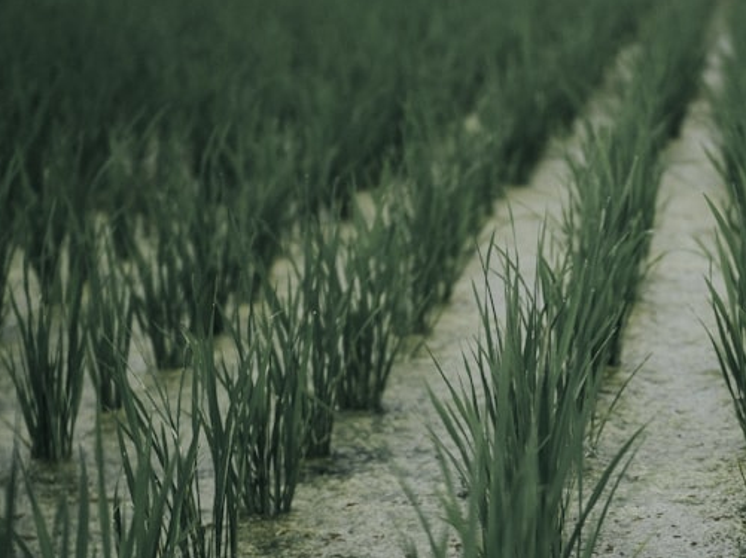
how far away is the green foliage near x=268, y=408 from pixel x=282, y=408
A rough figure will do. 4 centimetres
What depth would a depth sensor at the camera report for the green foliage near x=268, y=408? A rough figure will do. 416 centimetres
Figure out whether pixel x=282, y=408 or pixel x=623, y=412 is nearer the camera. pixel x=282, y=408
